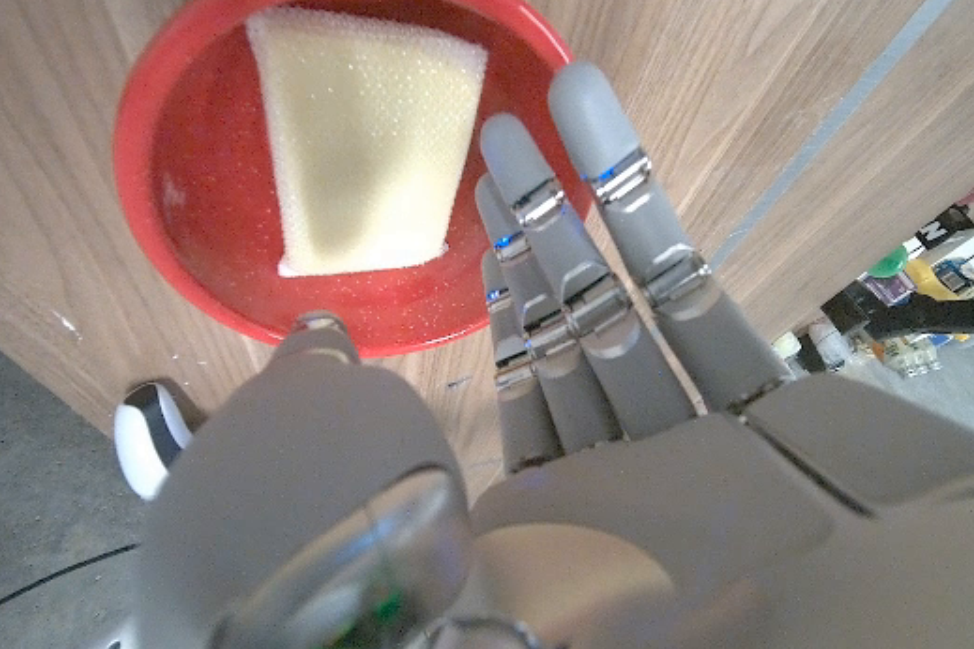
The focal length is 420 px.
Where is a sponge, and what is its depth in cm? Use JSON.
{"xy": [370, 81], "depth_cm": 13.3}
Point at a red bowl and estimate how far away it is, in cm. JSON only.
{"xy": [190, 135], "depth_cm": 13.3}
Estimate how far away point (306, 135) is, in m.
0.14
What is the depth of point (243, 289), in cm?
16.7
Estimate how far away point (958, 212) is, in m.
0.59
